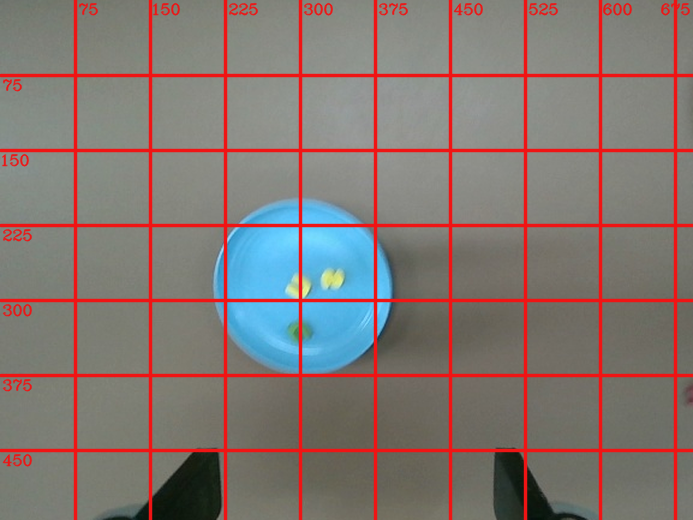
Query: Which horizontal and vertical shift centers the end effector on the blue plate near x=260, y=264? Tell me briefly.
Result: 5.4 inches left and 2.0 inches up, roughly.
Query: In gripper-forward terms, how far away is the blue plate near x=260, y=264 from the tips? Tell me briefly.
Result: Approx. 14.7 inches.
